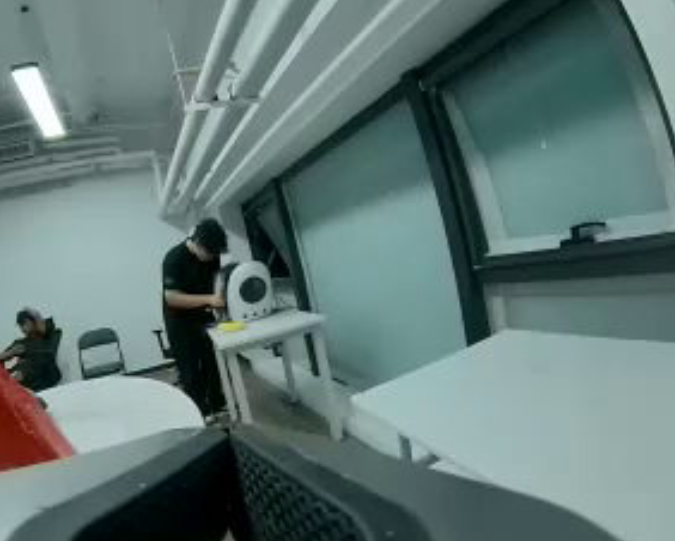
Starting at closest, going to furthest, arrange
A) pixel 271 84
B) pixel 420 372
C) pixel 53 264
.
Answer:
1. pixel 420 372
2. pixel 271 84
3. pixel 53 264

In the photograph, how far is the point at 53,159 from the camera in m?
3.111

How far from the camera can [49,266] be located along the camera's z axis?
329.6cm

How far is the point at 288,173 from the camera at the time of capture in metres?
2.743

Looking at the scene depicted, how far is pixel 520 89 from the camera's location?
3.996 feet

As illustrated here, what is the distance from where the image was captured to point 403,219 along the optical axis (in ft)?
6.355

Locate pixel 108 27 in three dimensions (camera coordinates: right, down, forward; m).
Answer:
(-1.678, -1.957, 2.105)

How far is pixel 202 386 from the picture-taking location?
2499 millimetres

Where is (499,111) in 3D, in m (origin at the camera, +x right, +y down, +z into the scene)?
(0.630, -0.580, 1.318)

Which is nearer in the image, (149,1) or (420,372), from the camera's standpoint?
(420,372)

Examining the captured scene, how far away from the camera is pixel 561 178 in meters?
1.210

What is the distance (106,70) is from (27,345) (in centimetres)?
294.8

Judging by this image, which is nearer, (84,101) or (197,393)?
(197,393)

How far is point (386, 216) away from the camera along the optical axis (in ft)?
6.692

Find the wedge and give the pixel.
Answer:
[8,412]

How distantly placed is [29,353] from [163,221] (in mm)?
2229

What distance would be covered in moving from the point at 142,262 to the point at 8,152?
2082 mm

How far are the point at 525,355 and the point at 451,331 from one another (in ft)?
3.017
